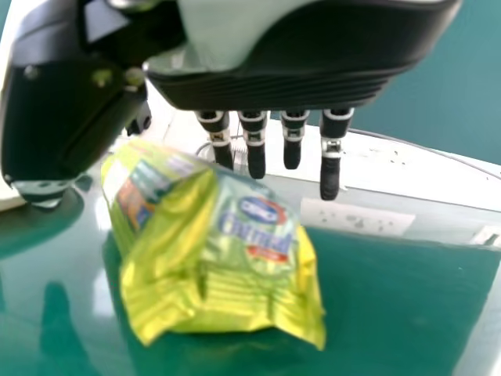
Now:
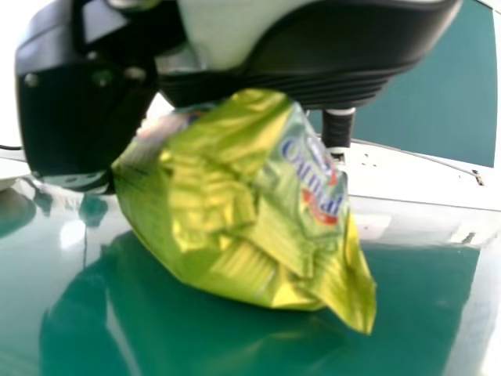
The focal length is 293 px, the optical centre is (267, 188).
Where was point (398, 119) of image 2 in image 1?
[430, 117]
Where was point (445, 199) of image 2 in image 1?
[471, 201]
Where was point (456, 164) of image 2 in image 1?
[484, 166]
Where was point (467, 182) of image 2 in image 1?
[495, 185]
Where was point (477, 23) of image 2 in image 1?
out of view
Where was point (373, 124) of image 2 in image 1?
[405, 122]
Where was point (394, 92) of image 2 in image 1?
[427, 89]
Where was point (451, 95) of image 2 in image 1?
[484, 95]
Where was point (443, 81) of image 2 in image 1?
[477, 81]
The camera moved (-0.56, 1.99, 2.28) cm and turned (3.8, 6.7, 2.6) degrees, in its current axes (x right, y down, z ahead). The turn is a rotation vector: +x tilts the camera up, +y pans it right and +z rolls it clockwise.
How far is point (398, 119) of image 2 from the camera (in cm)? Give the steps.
Same point in image 1: (430, 117)
Lens distortion: too large to triangulate
Estimated depth ≈ 55.3 cm
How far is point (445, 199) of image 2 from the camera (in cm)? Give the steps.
Same point in image 1: (471, 201)
Lens distortion: too large to triangulate
Estimated depth ≈ 47.9 cm
